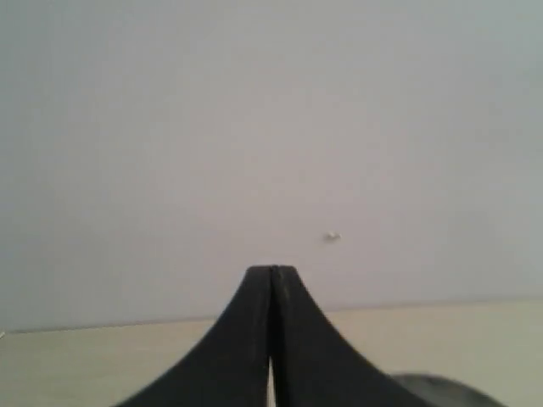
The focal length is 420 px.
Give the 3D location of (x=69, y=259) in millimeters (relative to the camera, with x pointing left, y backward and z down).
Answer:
(287, -604, 108)

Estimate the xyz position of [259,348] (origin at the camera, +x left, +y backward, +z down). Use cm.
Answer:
(0.2, -7.6, 3.0)

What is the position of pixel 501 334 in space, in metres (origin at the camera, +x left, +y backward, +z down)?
(-0.303, -0.553, 0.196)

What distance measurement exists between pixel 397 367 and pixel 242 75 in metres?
0.404

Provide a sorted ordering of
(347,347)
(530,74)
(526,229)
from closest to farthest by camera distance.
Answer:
(347,347), (530,74), (526,229)

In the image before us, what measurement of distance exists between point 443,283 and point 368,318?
117mm

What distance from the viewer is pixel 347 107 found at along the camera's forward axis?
51.8 cm

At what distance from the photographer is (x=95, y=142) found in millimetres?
544

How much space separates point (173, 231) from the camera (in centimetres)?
58.7

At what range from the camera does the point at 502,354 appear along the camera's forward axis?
0.518 m

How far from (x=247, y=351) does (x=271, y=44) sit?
1.528ft

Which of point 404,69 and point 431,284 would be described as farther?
point 431,284

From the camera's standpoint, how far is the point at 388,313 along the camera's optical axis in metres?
0.616

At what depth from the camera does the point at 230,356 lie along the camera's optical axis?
7.2cm

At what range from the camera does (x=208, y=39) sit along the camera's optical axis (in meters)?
0.497

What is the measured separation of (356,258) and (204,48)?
1.142 ft

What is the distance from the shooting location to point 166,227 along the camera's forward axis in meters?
0.585

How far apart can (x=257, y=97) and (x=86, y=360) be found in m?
0.429

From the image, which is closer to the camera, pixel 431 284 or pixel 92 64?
pixel 92 64

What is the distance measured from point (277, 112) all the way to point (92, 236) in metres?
0.314

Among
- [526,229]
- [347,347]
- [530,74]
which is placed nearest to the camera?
[347,347]

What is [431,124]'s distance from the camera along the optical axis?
51.9 cm
